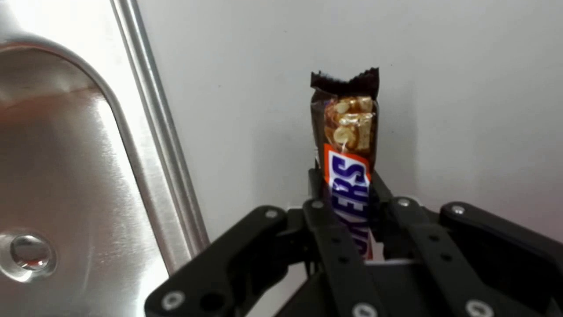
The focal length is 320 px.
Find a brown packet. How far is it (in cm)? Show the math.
Position in the image: (345, 108)
Endpoints: (318, 163), (374, 163)
Size in the image = 374 - 318 = 56 px
True size ≈ 2.5 cm
Depth = focal length * true size / size in the image = 320 * 2.5 / 56 = 14.3 cm
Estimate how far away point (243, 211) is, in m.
0.22
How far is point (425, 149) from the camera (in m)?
0.21
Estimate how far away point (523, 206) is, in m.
0.22
